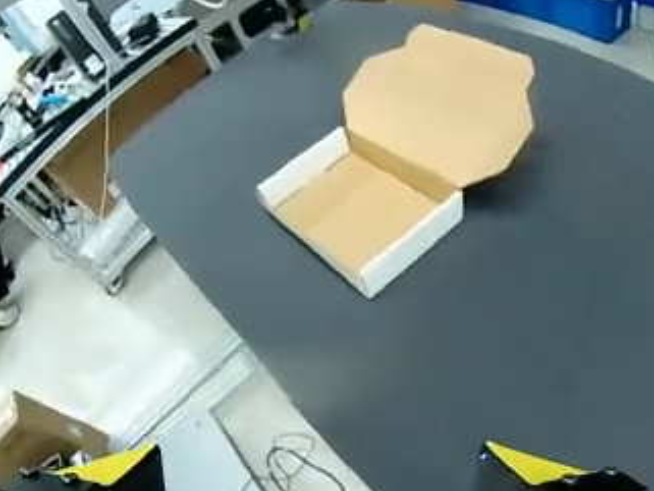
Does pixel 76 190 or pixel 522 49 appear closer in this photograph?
pixel 522 49

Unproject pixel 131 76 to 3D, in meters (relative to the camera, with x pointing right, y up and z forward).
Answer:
(-0.686, 0.624, 1.340)

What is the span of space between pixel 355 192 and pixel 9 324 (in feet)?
7.586

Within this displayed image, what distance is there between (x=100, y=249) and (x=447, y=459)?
1.648 metres

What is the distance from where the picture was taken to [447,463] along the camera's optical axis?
0.999ft

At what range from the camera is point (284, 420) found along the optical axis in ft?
3.736

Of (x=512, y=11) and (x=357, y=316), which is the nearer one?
(x=357, y=316)

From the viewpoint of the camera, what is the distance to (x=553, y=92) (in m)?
0.538

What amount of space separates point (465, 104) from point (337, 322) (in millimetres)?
275

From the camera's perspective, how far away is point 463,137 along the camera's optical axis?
43.4 centimetres

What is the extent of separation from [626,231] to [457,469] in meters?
0.303

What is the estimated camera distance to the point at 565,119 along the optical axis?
1.639 ft

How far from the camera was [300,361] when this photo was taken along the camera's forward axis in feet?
1.321

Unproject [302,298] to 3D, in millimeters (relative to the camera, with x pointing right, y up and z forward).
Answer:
(-26, -55, 448)

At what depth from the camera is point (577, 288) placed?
1.181ft

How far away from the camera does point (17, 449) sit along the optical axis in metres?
0.916

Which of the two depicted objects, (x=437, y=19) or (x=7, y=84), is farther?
(x=7, y=84)

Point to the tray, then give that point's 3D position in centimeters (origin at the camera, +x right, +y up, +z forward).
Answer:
[359, 204], at (3.8, 4.8, 50.5)
